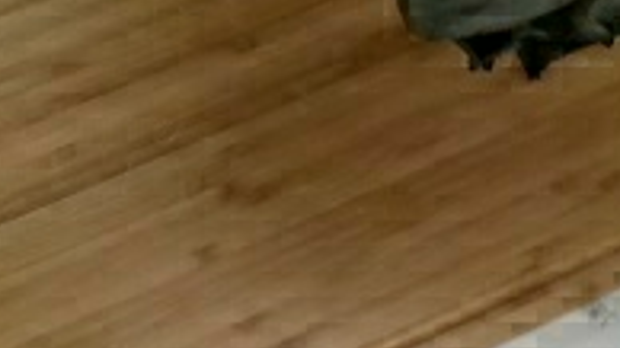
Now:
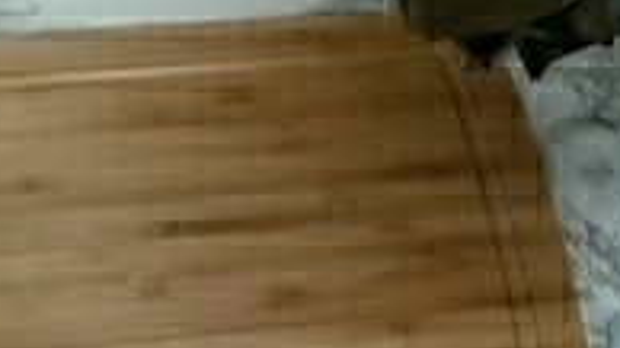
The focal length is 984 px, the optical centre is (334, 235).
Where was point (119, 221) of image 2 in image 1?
out of view
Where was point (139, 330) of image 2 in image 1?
[295, 7]
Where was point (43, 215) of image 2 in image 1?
out of view
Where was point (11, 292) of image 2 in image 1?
[189, 9]
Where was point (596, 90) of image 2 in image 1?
out of view
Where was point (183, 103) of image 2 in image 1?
out of view
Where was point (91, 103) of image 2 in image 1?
out of view
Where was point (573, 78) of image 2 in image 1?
out of view
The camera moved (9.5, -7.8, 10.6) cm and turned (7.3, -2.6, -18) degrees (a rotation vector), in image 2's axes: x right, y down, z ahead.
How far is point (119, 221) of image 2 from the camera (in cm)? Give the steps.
Match in image 1: out of view, so can't triangulate
Estimated depth ≈ 36.1 cm
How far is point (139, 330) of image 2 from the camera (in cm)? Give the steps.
Match in image 1: (295, 7)
Lens distortion: small
With the camera's turn undone = (295, 7) rotated by (-7.3, 2.6, 18) degrees = (391, 140)
Parallax in x = 391 − 139 = 252 px
Pixels from centre = 391 − 334 = 57 px
Depth = (focal length × move right − pixels from centre × move ahead) ÷ parallax = (984 × 9.5 − 57 × 10.6) ÷ 252 = (9348 − 604.2) ÷ 252 = 8743.8 ÷ 252 = 34.7 cm
